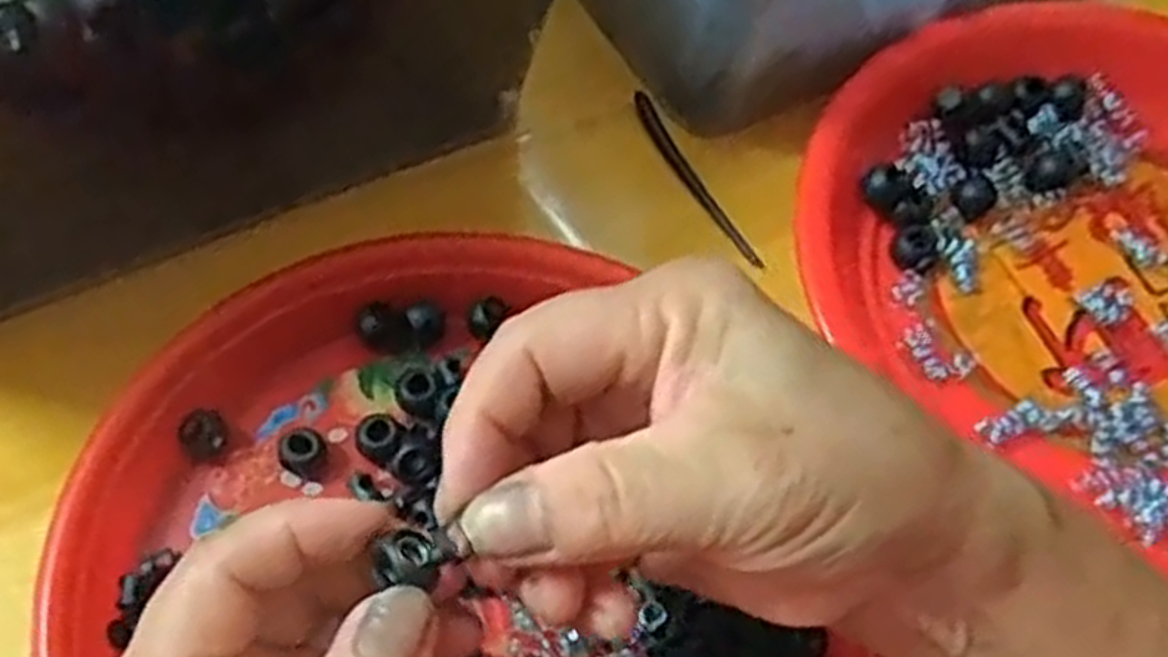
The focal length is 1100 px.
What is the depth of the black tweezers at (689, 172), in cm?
40.3
